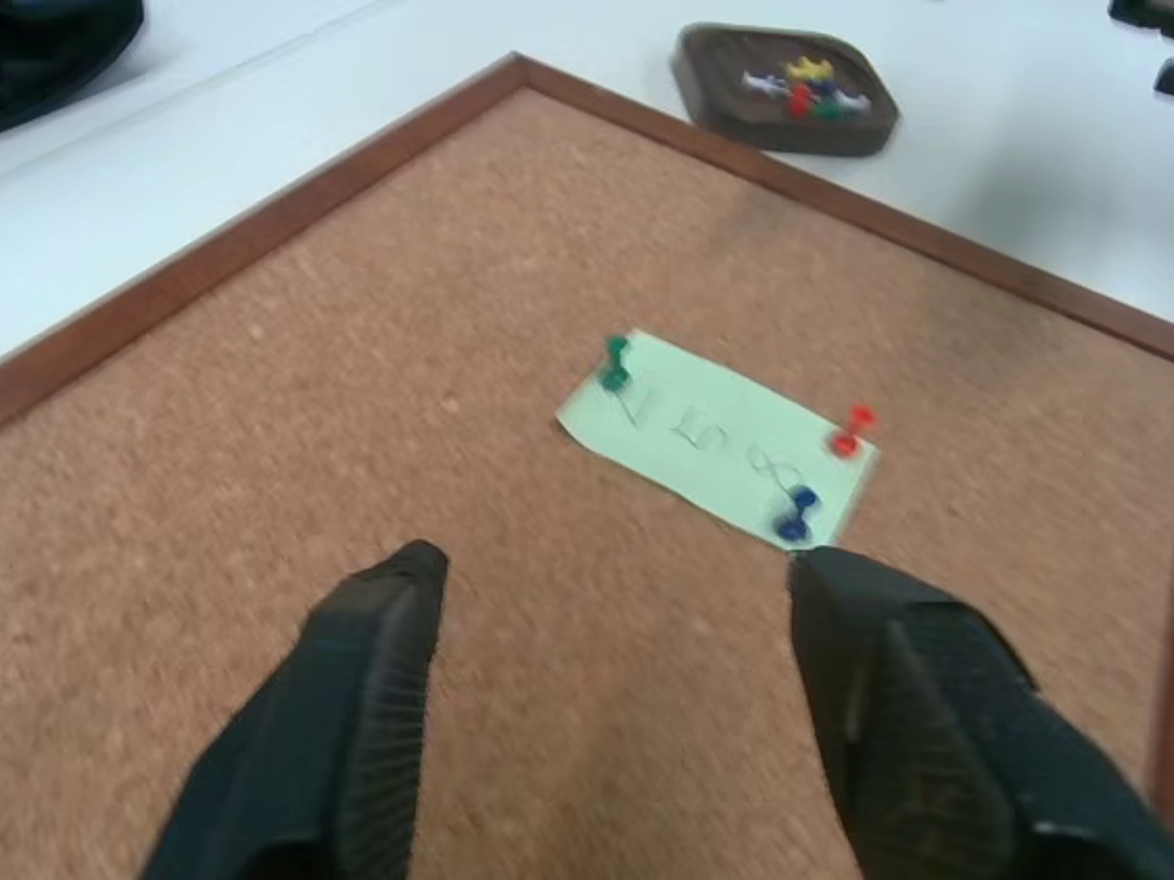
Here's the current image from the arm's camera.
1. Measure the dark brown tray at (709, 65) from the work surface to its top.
1.7 centimeters
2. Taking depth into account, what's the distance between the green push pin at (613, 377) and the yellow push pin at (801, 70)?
22.1 centimeters
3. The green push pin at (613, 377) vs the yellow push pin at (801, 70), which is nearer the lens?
the green push pin
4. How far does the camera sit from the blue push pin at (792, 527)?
20.1 centimeters
